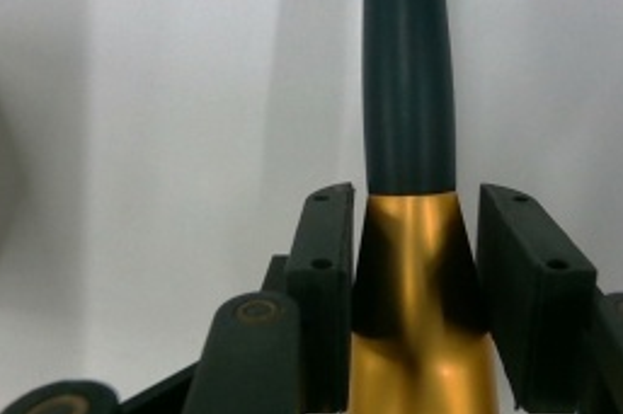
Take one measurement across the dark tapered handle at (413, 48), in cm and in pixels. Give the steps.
Physical size ≈ 1.4 cm
Opposite edges: (364, 48), (447, 48)
Size in the image = 447 - 364 = 83 px
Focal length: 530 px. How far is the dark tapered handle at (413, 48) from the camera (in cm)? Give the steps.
Depth = focal length × physical size / size in the image = 530 × 1.4 / 83 = 8.9 cm
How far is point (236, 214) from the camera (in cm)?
14.5
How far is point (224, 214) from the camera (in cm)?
14.6
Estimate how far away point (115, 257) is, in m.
0.150
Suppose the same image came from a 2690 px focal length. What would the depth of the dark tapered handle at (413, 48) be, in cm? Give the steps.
Depth = focal length × physical size / size in the image = 2690 × 1.4 / 83 = 45.4 cm
